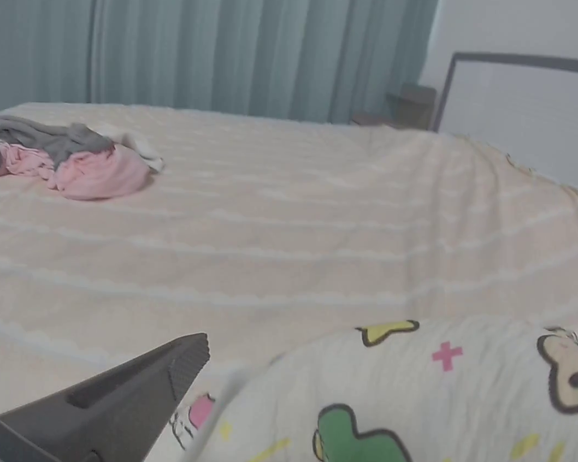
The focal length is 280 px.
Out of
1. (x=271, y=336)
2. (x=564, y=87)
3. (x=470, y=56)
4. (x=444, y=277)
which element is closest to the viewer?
(x=271, y=336)

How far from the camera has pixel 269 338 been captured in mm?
238

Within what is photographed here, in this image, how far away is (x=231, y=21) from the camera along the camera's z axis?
3.673ft

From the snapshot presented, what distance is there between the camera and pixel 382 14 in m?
1.196

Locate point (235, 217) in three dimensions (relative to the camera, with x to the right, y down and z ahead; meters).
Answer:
(-0.076, -0.018, 0.403)

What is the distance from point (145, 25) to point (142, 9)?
3.09 inches

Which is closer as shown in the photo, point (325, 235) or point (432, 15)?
point (325, 235)

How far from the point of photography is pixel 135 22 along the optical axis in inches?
41.85

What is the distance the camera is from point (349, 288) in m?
0.298

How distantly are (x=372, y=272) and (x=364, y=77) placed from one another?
56.46 inches

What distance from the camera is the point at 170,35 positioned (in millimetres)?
1114

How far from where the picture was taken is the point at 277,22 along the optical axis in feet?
3.802

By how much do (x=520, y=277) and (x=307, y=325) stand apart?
295 millimetres

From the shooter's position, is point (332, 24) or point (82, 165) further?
point (332, 24)

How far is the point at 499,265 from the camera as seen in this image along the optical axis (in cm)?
32.3

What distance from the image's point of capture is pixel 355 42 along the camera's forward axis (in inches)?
49.75

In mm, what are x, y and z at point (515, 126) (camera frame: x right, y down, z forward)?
(764, -346, 726)

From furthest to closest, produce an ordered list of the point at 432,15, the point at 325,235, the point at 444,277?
the point at 432,15
the point at 325,235
the point at 444,277

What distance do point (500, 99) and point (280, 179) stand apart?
0.899m

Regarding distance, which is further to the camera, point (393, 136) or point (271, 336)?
point (393, 136)

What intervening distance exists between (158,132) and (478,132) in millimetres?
1127

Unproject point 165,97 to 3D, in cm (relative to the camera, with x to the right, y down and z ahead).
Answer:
(-62.6, -63.3, 126.7)

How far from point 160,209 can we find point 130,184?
81mm
